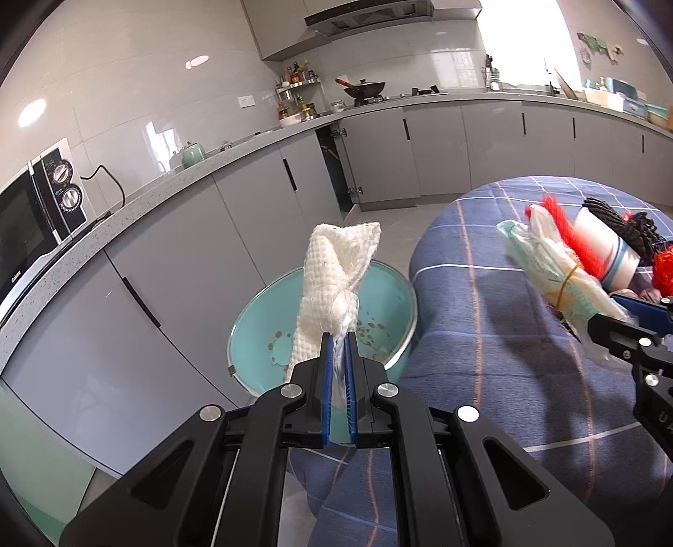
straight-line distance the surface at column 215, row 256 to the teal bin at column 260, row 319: 43.6 cm
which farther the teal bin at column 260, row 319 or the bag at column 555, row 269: the teal bin
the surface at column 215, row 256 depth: 69.1 cm
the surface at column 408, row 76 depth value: 159.7 cm
